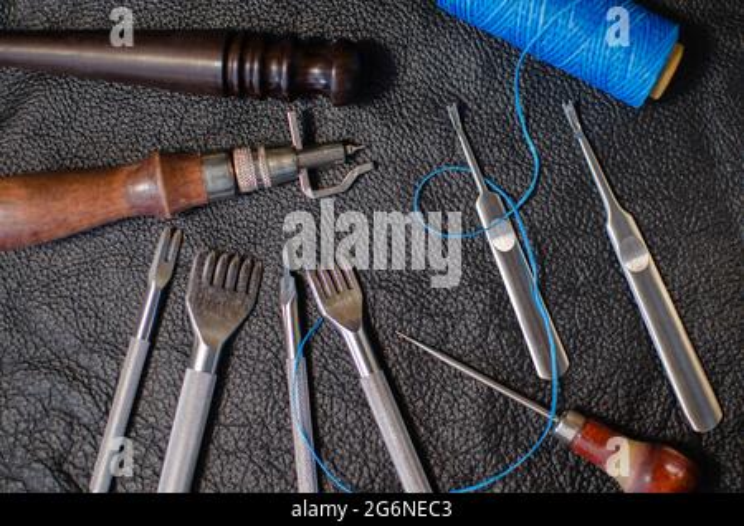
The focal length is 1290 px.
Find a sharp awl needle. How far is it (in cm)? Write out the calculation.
Pixel: (599, 442)
Edges: (397, 333), (691, 488)
Apparent span = √((691 − 397)² + (488 − 333)²) = 332 px
Actual span ≈ 11.3 cm
Distance from the camera = focal length × actual span / apparent span = 1290 × 11.3 / 332 = 43.9 cm
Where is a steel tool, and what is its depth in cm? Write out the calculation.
Pixel: (653, 298)
Edges: (567, 103), (710, 427)
Apparent span = √((710 − 567)² + (427 − 103)²) = 354 px
Actual span ≈ 12.5 cm
Distance from the camera = focal length × actual span / apparent span = 1290 × 12.5 / 354 = 45.6 cm
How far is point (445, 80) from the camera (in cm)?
47.5
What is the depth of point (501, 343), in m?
0.461
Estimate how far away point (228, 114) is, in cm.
47.3
